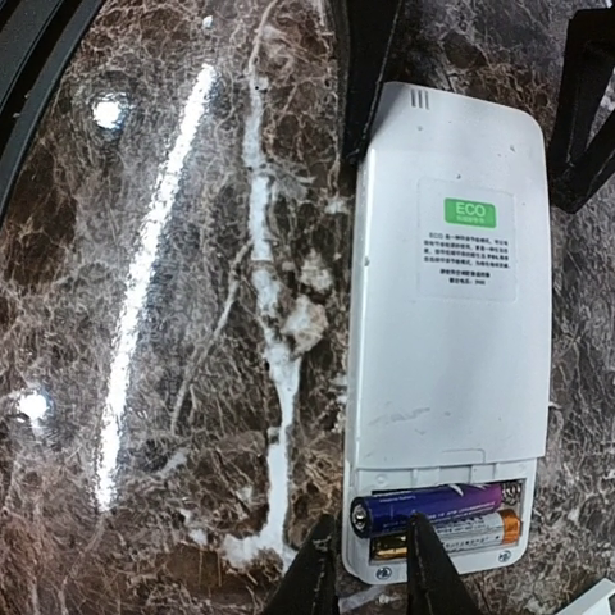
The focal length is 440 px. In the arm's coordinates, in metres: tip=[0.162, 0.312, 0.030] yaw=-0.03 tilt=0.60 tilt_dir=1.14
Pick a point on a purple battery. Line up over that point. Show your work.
Purple battery: pixel (377, 515)
Where the gripper would land: (352, 503)
Gap right in the picture ≈ 0.002 m
Gap up in the picture ≈ 0.003 m
Picture right, in the arm's axes = (cos(yaw), sin(yaw)) = (cos(-0.03), sin(-0.03)) = (1.000, -0.030)
Picture up, in the arm's axes = (-sin(yaw), cos(yaw)) = (0.030, 1.000)
Move = gap right × picture right + gap up × picture up = 0.002 × (1.000, -0.030) + 0.003 × (0.030, 1.000) = (0.002, 0.003) m
New position = tip + move = (0.162, 0.312) + (0.002, 0.003) = (0.164, 0.315) m
Distance to move = √(0.002² + 0.003²) = 0.004 m
Lined up to begin with (within 0.02 m)? 0.004 < 0.02, so yes
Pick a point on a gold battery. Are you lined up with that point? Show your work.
Gold battery: pixel (497, 528)
Where the gripper would land: (352, 503)
Gap right in the picture ≈ 0.037 m
Gap up in the picture ≈ -0.008 m
Picture right, in the arm's axes = (cos(yaw), sin(yaw)) = (cos(-0.03), sin(-0.03)) = (1.000, -0.030)
Picture up, in the arm's axes = (-sin(yaw), cos(yaw)) = (0.030, 1.000)
Move = gap right × picture right + gap up × picture up = 0.037 × (1.000, -0.030) + (-0.008) × (0.030, 1.000) = (0.037, -0.009) m
New position = tip + move = (0.162, 0.312) + (0.037, -0.009) = (0.199, 0.303) m
Distance to move = √(0.037² + (-0.009)²) = 0.038 m
Lined up (within 0.02 m)? 0.038 ≥ 0.02, so no
